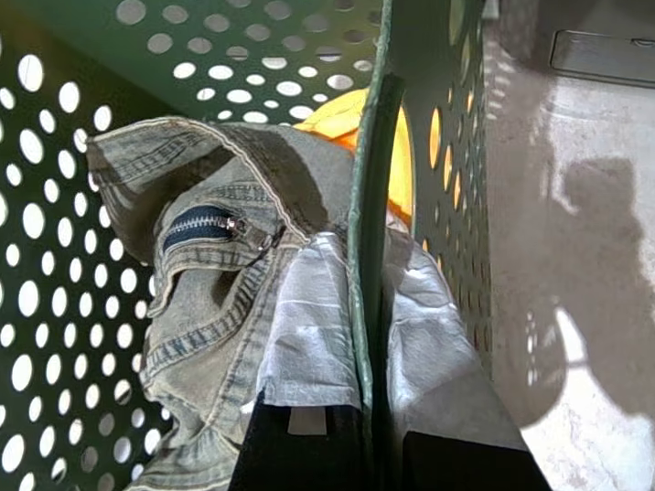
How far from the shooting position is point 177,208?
0.306m

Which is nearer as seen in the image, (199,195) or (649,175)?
(199,195)

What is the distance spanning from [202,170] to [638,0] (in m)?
0.410

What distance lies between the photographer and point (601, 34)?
57.4 centimetres

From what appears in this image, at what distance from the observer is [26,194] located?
0.244 m

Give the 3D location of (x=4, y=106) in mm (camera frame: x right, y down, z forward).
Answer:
(-130, -56, 232)

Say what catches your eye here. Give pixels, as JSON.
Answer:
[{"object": "yellow cloth", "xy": [351, 128]}]

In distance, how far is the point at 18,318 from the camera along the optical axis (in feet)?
0.779

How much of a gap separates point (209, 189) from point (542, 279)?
577 mm

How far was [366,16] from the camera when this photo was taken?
0.829ft

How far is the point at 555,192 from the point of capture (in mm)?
767

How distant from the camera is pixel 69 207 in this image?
0.269 metres

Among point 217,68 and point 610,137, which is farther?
point 610,137

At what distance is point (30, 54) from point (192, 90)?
0.085 m

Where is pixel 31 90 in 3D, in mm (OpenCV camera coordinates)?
(-124, -65, 244)

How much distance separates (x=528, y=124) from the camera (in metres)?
0.759

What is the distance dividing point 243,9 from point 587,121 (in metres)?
0.631
